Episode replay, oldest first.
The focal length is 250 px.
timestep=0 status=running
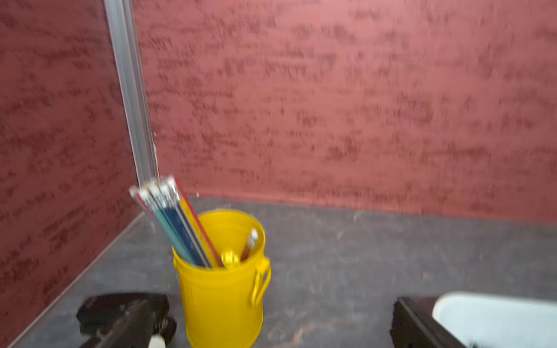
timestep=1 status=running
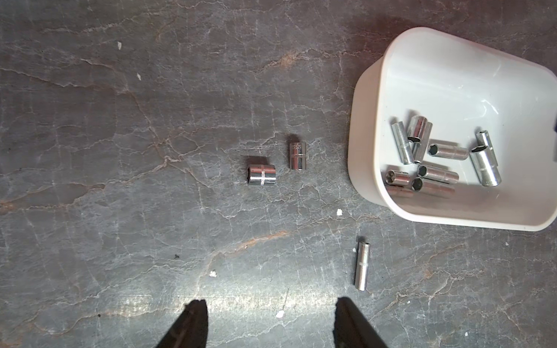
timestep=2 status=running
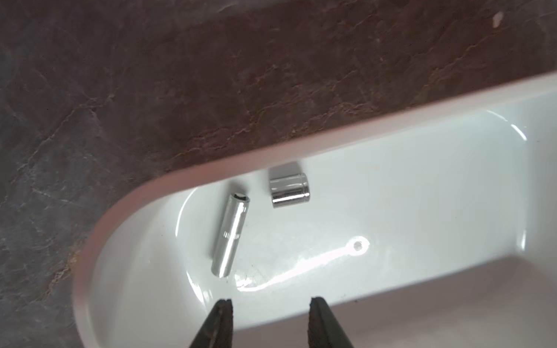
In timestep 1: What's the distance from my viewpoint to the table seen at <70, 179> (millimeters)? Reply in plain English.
Somewhere near 205 mm.
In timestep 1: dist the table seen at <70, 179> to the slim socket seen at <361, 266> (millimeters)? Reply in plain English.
The distance is about 292 mm.
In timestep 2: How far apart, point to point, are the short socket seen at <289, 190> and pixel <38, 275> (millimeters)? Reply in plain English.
161 mm or so.
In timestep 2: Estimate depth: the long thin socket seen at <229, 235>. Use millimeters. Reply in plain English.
That's 145 mm.
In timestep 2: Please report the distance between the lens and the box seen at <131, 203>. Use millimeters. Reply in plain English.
The box seen at <131, 203> sits about 78 mm away.
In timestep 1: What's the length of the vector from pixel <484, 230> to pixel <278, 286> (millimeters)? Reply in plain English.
288 mm or so.
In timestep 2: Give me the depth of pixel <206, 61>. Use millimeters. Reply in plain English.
Depth: 129 mm.
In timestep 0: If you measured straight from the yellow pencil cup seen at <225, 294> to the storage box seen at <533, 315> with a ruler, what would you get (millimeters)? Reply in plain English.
The distance is about 347 mm.
